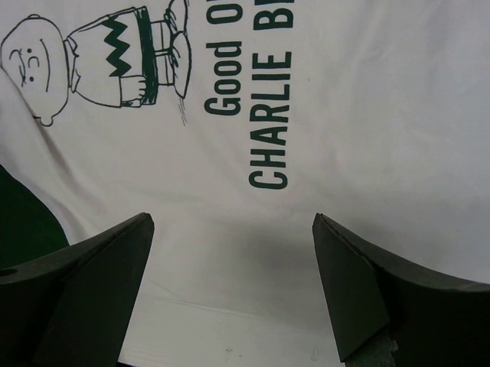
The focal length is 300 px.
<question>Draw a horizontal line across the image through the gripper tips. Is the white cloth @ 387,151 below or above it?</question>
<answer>Above.</answer>
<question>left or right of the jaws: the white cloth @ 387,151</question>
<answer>Right.</answer>
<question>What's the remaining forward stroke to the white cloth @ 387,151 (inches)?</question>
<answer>2.8in.</answer>
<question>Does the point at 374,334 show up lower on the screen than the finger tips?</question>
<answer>Yes.</answer>
